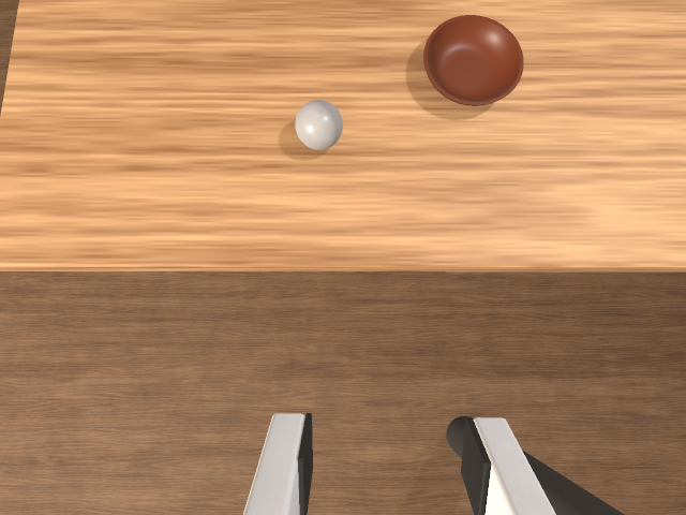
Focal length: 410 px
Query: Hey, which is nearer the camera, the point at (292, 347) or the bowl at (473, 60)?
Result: bowl at (473, 60)
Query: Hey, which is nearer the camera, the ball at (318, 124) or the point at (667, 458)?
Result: ball at (318, 124)
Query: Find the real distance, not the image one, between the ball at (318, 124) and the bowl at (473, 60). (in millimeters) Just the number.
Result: 163
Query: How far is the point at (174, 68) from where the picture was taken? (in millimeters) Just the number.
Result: 376
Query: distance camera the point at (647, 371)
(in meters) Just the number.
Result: 1.046
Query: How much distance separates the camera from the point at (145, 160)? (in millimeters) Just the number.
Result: 359
